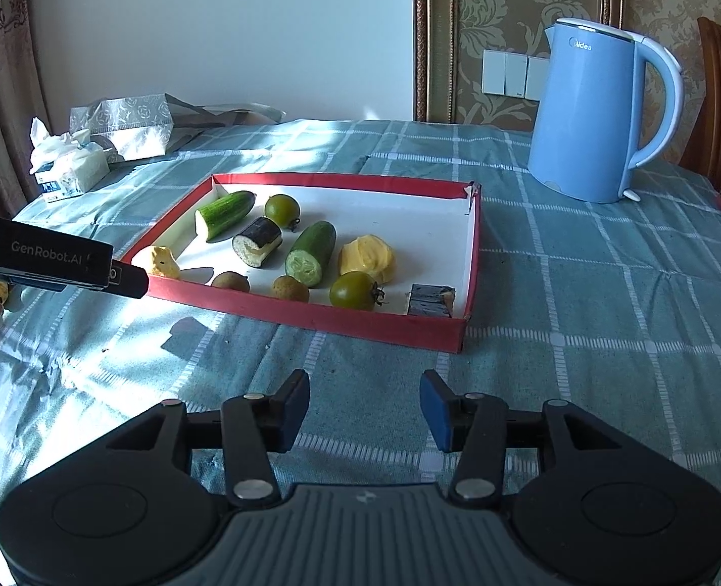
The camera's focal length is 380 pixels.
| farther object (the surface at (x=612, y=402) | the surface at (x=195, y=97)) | The surface at (x=195, y=97). |
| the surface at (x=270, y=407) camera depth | 0.09 meters. |
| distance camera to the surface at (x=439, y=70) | 0.61 meters. |
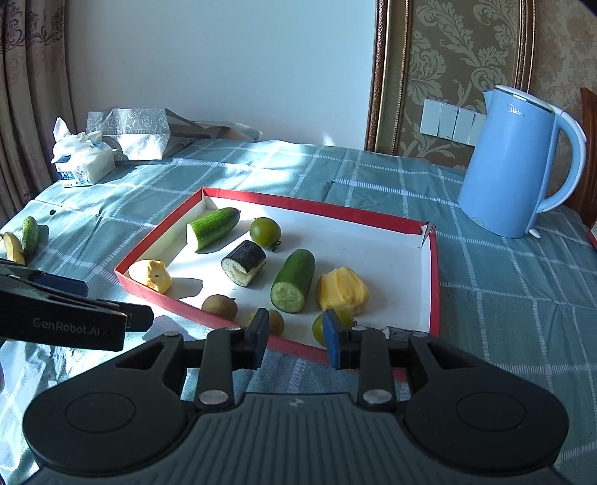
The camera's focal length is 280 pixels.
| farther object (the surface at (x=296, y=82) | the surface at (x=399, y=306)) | The surface at (x=296, y=82). |
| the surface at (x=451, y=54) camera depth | 0.45 meters. |
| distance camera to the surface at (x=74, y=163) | 0.45 meters. |
